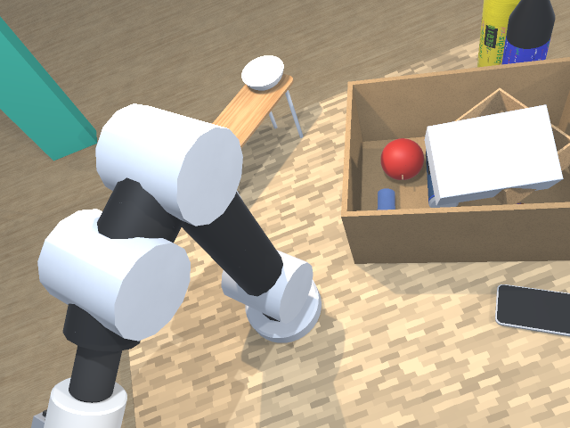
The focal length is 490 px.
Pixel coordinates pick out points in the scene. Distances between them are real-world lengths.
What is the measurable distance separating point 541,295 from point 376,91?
18.09 inches

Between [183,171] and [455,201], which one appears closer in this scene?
[183,171]

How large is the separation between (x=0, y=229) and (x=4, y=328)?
1.698 feet

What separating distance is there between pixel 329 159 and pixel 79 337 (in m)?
0.696

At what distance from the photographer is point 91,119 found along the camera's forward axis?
2.481 meters

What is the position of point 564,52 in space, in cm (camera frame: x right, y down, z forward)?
(111.6, -64.6, 196.3)

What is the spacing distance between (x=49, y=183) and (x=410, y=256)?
1.966 meters

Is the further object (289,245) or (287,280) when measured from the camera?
(289,245)

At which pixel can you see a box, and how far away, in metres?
[492, 155], 0.735 metres

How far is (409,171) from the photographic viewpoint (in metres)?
0.934

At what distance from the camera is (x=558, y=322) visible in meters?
0.770

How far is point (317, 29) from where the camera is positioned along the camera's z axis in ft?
7.918

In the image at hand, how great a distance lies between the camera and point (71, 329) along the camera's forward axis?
1.602 ft

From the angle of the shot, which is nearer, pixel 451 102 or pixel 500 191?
pixel 500 191

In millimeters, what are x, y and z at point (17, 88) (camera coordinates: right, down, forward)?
(-1107, -517, 2031)

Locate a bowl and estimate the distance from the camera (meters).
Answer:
[263,72], 1.015 meters

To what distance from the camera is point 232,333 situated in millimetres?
906

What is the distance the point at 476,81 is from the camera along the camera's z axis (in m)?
0.890

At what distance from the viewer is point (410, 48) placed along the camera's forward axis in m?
2.187
